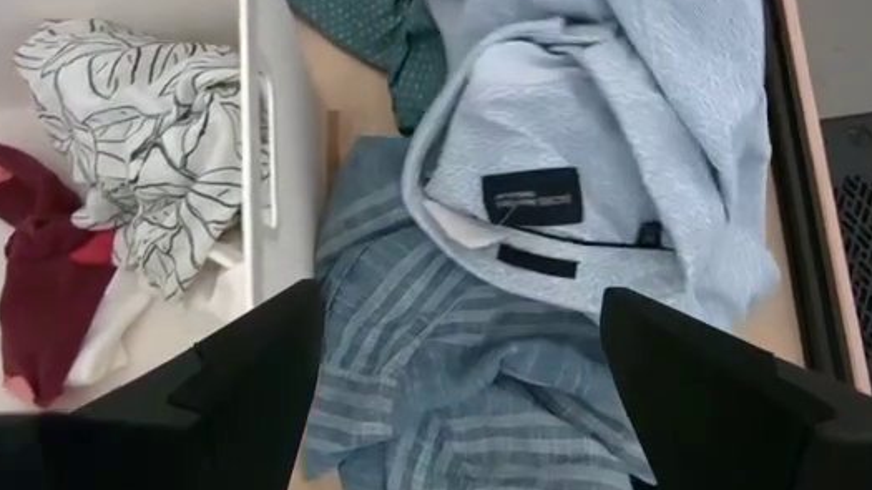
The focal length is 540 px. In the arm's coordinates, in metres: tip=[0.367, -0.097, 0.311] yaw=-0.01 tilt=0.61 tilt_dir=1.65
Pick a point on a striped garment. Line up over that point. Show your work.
Striped garment: at (447, 377)
Going straight down, the gripper lands at: (456, 339)
Offset right in the image: about -0.007 m
Offset up in the image: about -0.024 m
Image right, in the arm's axes = (cos(yaw), sin(yaw)) = (cos(-0.01), sin(-0.01)) = (1.000, -0.010)
Image up, in the arm's axes = (-sin(yaw), cos(yaw)) = (0.010, 1.000)
Move = offset right * image right + offset up * image up = -0.007 * (1.000, -0.010) + (-0.024) * (0.010, 1.000) = (-0.007, -0.024) m
New position = tip + move = (0.367, -0.097) + (-0.007, -0.024) = (0.360, -0.121) m
Length of the move = sqrt((-0.007)^2 + (-0.024)^2) = 0.025 m
Lined up before moving (within 0.02 m)? 0.025 >= 0.02, so no
